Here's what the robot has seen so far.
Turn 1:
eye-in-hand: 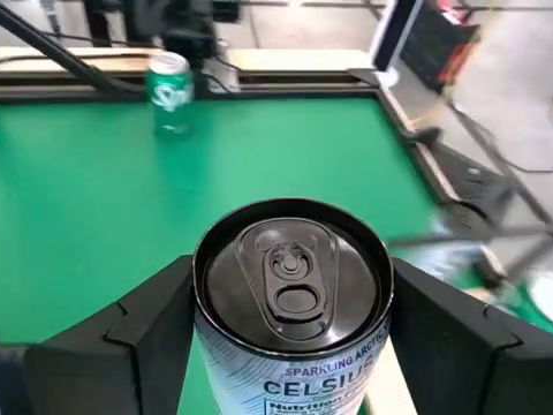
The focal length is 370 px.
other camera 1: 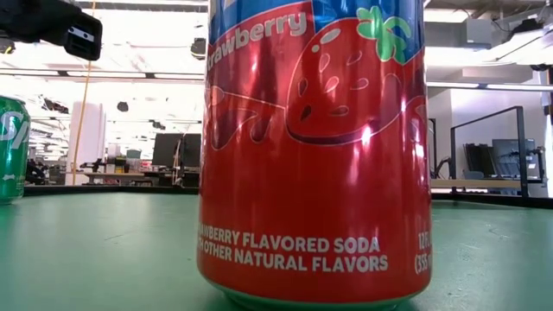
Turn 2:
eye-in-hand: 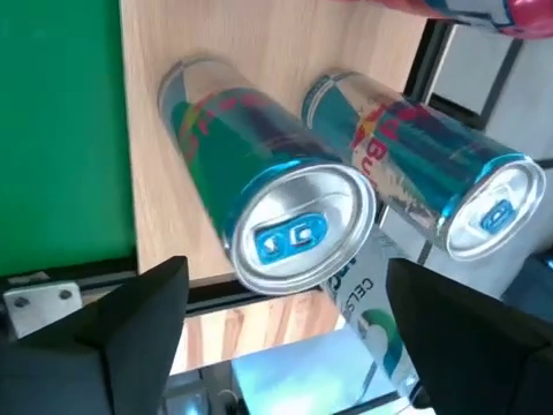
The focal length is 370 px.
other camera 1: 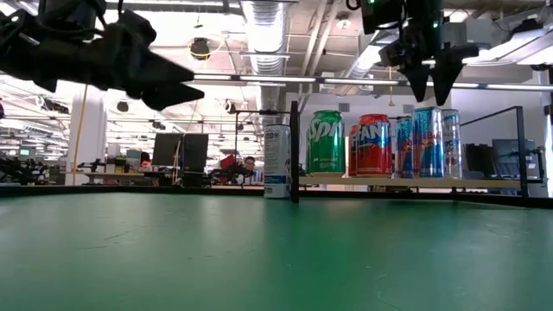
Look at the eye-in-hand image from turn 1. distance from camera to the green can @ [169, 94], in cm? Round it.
Maybe 53 centimetres.
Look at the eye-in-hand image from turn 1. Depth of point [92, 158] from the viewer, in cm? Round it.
Maybe 55 centimetres.
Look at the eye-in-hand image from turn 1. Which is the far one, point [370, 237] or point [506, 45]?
It would be point [506, 45].
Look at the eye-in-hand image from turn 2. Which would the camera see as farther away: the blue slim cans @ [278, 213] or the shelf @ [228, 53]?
The shelf is the more distant one.
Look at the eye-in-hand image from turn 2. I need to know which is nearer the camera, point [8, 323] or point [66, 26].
The closer one is point [66, 26].
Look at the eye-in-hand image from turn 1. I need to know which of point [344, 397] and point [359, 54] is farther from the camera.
I think point [359, 54].
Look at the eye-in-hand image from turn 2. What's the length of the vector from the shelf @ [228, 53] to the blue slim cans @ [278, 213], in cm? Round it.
Close to 13 centimetres.
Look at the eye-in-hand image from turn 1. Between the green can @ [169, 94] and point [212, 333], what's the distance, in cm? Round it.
Roughly 50 centimetres.
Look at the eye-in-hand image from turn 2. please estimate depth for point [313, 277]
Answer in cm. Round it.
13 centimetres.
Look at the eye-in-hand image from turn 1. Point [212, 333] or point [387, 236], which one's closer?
The closer one is point [212, 333].
